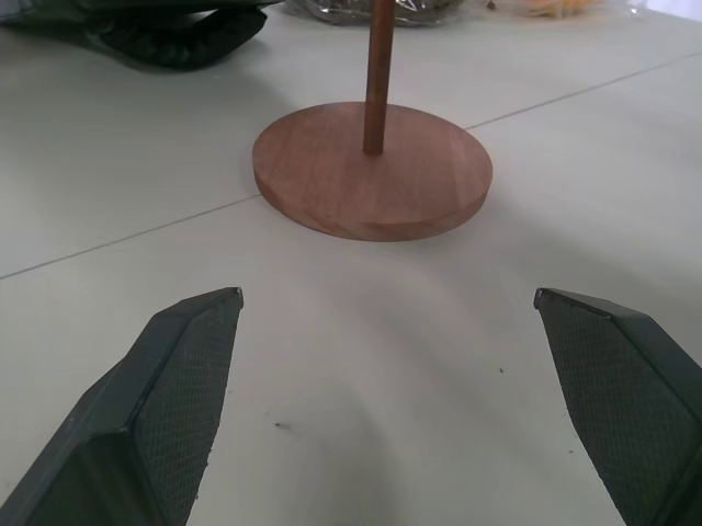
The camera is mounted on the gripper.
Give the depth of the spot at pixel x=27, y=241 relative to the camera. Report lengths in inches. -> 7.7 in
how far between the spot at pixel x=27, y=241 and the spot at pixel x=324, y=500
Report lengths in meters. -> 0.176 m
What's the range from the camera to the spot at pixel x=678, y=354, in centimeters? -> 6.8 cm
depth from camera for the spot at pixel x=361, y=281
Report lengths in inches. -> 7.5 in
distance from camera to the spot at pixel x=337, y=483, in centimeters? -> 12.6 cm
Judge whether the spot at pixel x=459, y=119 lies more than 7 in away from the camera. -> yes
